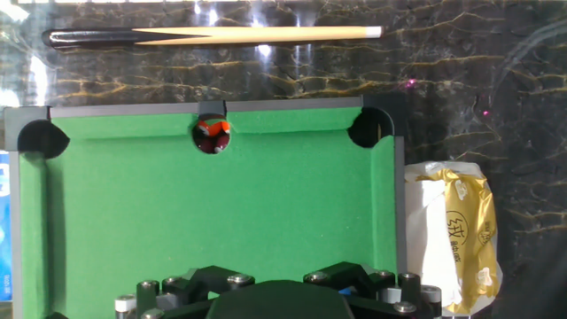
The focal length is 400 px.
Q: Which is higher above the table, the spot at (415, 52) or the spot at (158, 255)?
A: spot at (158, 255)
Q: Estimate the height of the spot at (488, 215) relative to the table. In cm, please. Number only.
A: 4.1
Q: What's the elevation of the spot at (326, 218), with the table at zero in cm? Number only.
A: 5.5
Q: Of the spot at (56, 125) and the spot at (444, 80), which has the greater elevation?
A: spot at (56, 125)
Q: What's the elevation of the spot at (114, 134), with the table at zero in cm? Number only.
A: 7.0
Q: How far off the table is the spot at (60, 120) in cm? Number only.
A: 7.1
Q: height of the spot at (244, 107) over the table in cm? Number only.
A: 6.9
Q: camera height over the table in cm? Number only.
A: 42.0
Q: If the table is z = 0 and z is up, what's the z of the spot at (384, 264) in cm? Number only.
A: 6.9
